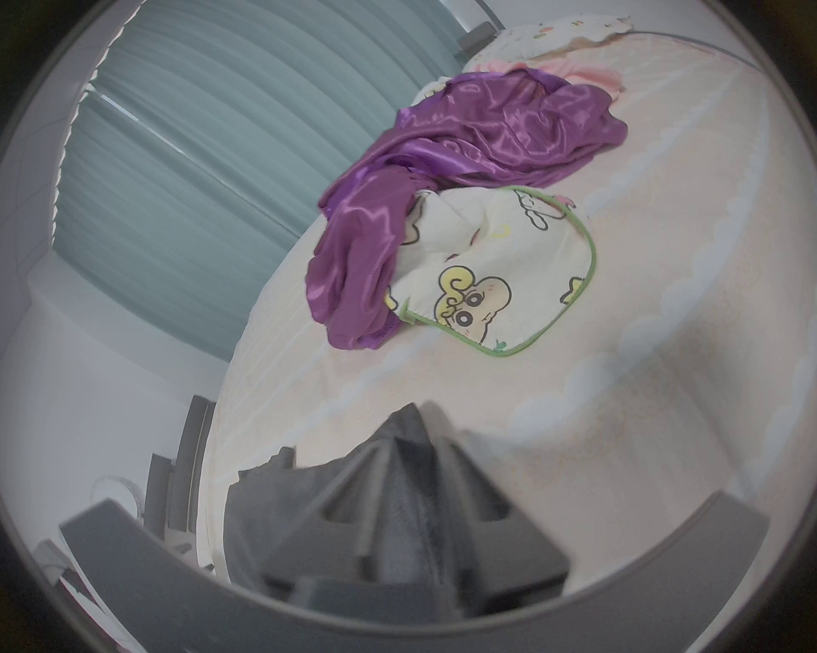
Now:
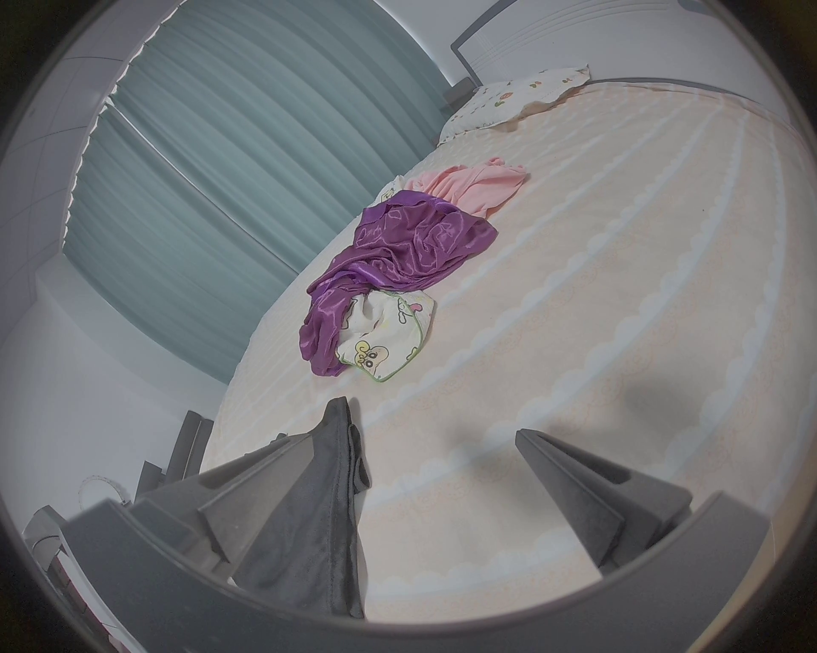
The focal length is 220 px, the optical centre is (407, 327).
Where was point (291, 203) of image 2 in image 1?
[290, 161]
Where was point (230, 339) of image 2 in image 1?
[233, 317]
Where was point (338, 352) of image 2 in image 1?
[395, 297]
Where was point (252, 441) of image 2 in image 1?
[250, 446]
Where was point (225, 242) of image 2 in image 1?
[219, 211]
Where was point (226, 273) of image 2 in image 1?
[222, 245]
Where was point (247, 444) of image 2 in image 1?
[244, 447]
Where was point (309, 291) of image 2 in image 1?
[324, 201]
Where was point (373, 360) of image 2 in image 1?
[474, 310]
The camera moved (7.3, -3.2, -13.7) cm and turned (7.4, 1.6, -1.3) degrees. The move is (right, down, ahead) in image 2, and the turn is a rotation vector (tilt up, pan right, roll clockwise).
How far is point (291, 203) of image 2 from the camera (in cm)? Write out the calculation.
Same point in image 1: (290, 161)
Lens distortion: too large to triangulate
Depth by eye ≈ 126.1 cm
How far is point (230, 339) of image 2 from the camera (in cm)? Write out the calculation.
Same point in image 1: (233, 317)
Lens distortion: too large to triangulate
Depth by eye ≈ 173.0 cm
